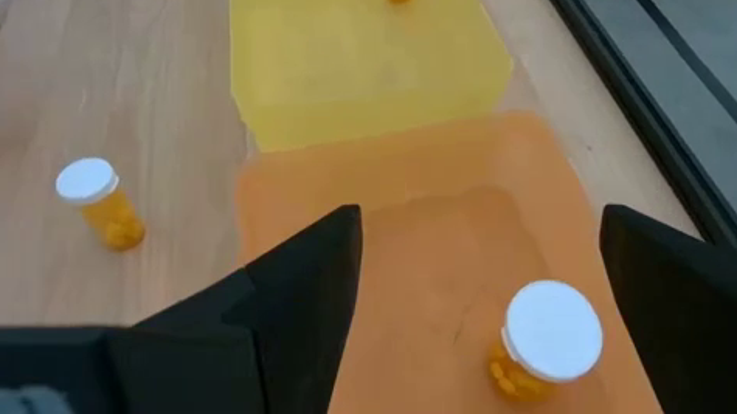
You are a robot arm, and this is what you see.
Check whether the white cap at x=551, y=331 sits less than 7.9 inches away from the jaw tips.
yes

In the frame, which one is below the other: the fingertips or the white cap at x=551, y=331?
the white cap at x=551, y=331

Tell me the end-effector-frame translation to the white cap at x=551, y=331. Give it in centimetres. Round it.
4 centimetres right; 11 centimetres down; 9 centimetres forward

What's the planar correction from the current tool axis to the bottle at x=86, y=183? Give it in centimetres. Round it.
19 centimetres left; 6 centimetres down

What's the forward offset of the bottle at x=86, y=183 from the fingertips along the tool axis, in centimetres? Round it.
~14 centimetres

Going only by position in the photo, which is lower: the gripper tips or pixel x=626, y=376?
pixel x=626, y=376

